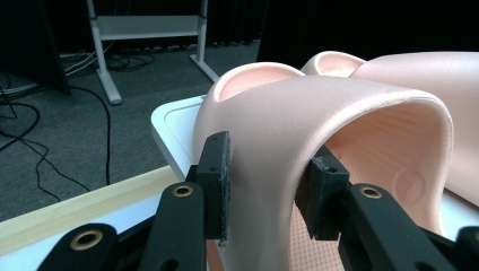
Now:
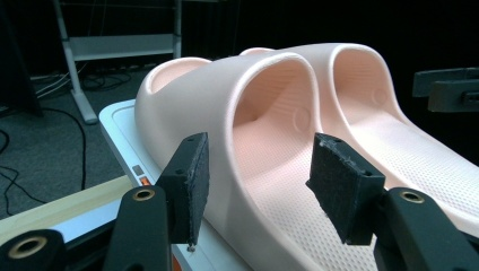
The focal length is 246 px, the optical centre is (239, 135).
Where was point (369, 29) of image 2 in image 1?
[415, 19]
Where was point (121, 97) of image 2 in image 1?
[144, 79]
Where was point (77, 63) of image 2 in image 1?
[103, 43]
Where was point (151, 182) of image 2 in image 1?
hidden
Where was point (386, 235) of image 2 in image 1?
on the gripper
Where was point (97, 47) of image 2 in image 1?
[123, 27]
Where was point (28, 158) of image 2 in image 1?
[57, 135]
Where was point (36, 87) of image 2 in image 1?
[64, 65]
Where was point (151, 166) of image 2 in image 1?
hidden
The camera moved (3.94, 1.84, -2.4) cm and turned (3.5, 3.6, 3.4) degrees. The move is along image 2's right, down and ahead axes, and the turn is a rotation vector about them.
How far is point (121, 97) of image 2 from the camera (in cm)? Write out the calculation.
Match in image 1: (144, 79)
Lens distortion: small
Without the rotation = (144, 79) rotated by (-3.5, -3.6, -3.4) degrees = (124, 100)
Shift in x = 124 - 121 = 3 px, too small to triangulate
Estimated depth ~ 176.9 cm
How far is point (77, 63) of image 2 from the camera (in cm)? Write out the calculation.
Match in image 1: (103, 43)
Lens distortion: small
Without the rotation = (103, 43) rotated by (-3.5, -3.6, -3.4) degrees = (80, 65)
Shift in x = 80 - 77 = 3 px, too small to triangulate
Estimated depth ~ 178.1 cm
